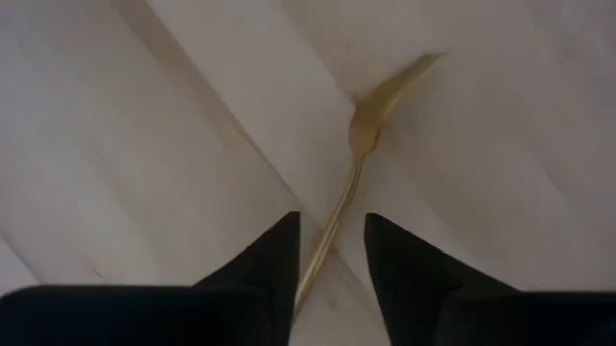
what's the gap in depth from the surface at (514, 319) to the surface at (299, 318)
About 4.4in.

what's the gap in depth from the surface at (92, 310) to the surface at (292, 166)
About 4.4in.

What is the true 3D distance from the surface at (292, 166) to the thin gold fork near (361, 144)?
About 1.3in.

